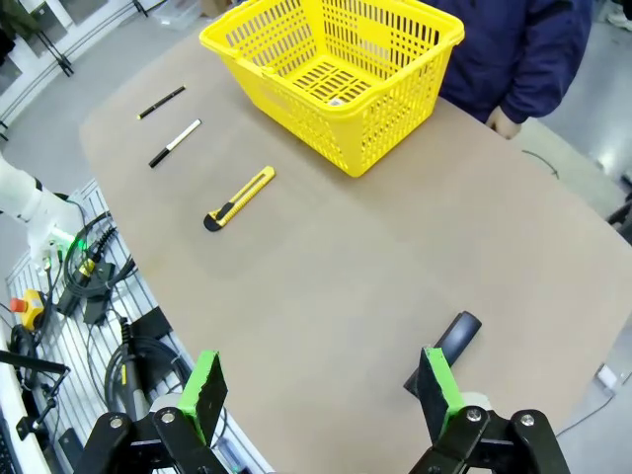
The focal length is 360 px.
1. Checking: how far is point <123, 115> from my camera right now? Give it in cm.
76.4 cm
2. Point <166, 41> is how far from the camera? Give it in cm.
253.8 cm
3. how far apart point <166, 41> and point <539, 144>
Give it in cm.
288.5 cm
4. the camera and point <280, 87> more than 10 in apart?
Yes
